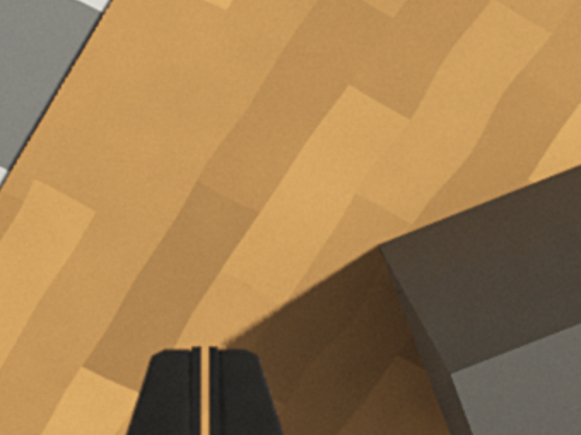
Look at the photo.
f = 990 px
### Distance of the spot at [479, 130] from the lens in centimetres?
23.5

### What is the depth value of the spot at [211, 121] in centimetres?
22.5

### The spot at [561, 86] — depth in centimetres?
23.4

